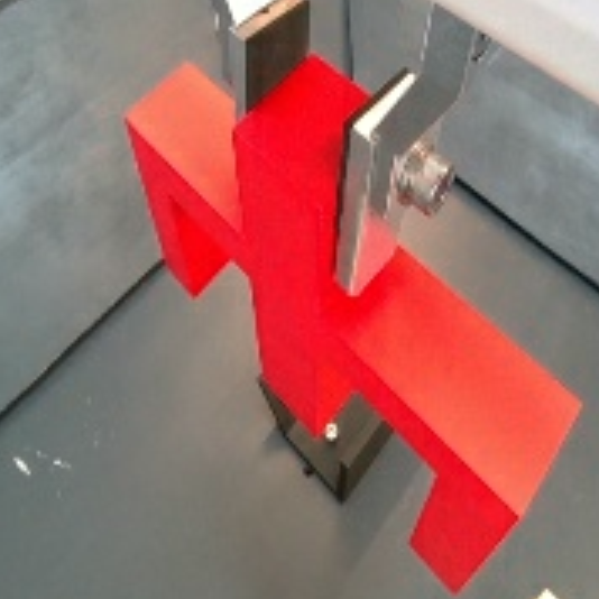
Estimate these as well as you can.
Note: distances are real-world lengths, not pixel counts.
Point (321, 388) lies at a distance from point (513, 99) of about 0.40 m.
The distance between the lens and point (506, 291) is 0.47 m.
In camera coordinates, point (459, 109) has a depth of 0.53 m.
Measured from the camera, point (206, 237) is 0.24 m away.
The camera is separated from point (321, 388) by 0.20 m.
